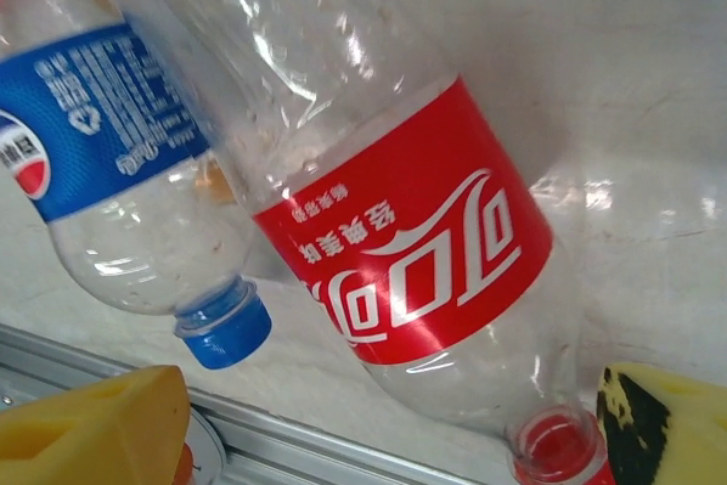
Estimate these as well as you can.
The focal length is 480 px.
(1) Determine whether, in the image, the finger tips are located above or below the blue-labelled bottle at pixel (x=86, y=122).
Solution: below
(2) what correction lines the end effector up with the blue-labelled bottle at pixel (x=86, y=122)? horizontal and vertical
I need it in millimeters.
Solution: left: 80 / up: 38
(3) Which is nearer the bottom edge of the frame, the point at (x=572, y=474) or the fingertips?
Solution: the point at (x=572, y=474)
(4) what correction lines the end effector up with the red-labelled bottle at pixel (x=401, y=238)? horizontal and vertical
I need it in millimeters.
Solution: right: 2 / up: 25
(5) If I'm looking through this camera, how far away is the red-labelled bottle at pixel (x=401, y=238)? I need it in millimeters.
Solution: 96
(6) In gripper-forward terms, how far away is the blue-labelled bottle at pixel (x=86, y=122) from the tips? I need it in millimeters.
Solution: 54
